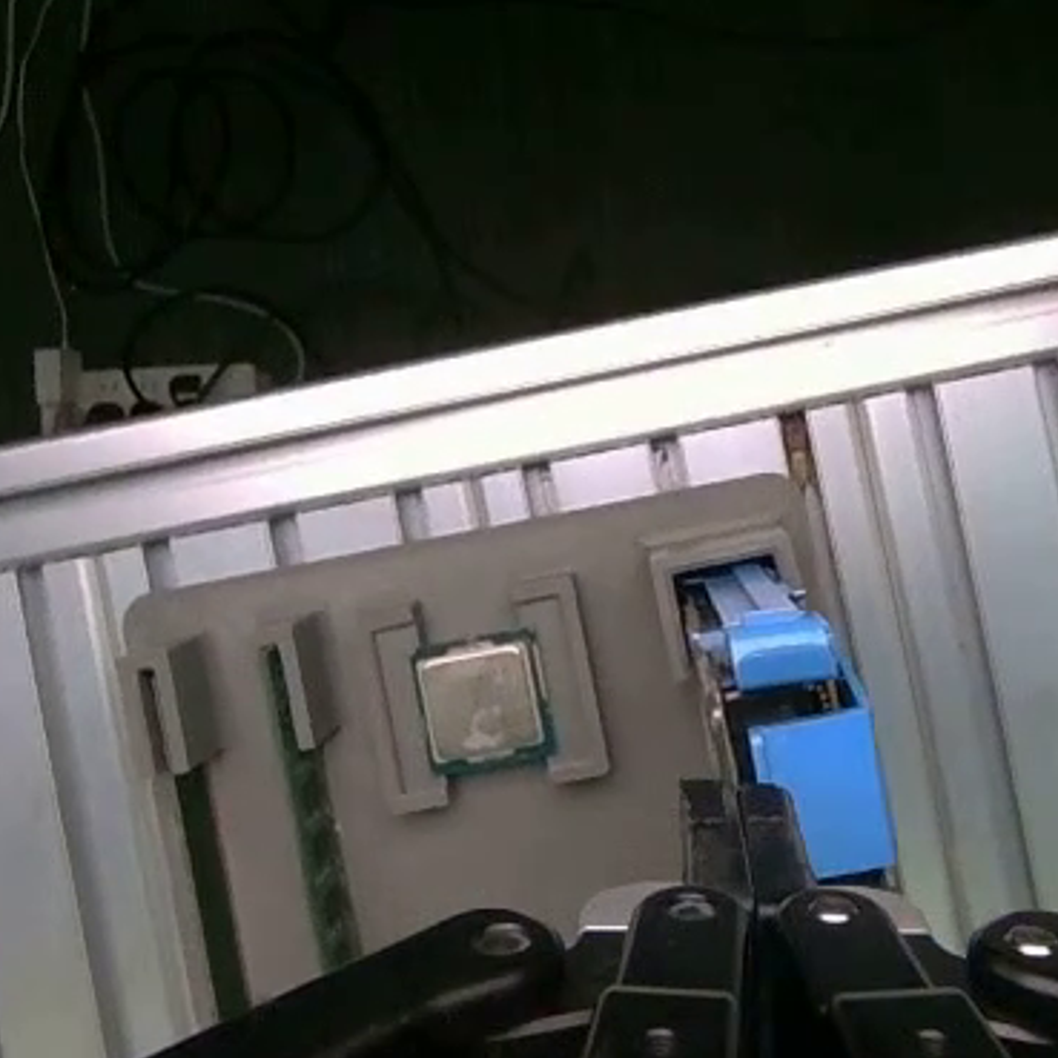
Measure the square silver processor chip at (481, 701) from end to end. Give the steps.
Physical span ≈ 3.6 cm
Endpoints: (470, 643), (495, 767)
Span in the image = √((495 − 470)² + (767 − 643)²) = 126 px
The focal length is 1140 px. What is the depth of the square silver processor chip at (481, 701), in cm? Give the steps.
Depth = focal length × physical span ÷ span in the image = 1140 × 3.6 ÷ 126 = 32.6 cm
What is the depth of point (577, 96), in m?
1.19
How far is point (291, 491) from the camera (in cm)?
34.7
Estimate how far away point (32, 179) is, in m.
1.21
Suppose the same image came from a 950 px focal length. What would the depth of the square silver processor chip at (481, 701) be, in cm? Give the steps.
Depth = focal length × physical span ÷ span in the image = 950 × 3.6 ÷ 126 = 27.1 cm
